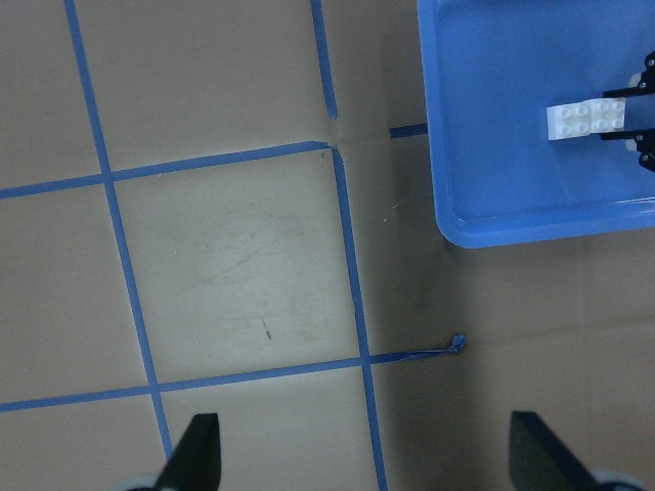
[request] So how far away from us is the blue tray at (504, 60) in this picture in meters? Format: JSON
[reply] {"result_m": 0.467}
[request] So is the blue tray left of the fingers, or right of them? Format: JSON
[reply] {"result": "right"}
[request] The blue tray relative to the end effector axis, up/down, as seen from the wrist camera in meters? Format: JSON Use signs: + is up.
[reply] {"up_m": 0.208}
